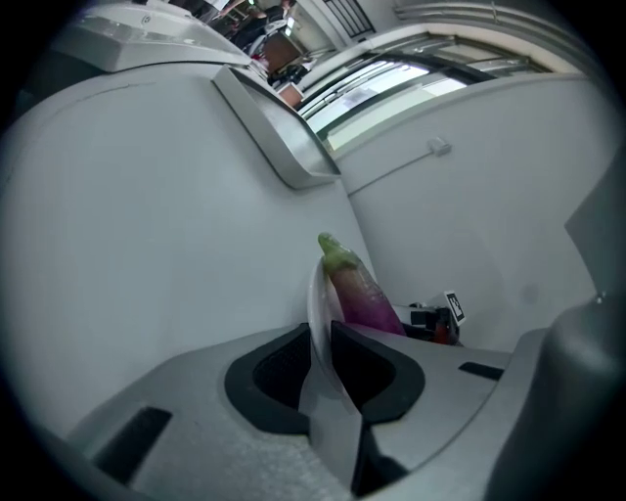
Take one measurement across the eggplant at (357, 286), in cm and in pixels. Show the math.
Physical size ~ 3.4 cm
Endpoints: (338, 298), (373, 278)
Apparent size = sqrt((373 - 338)**2 + (298 - 278)**2) = 40 px
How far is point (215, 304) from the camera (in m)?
0.086
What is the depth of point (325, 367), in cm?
9.1
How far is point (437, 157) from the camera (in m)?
0.457
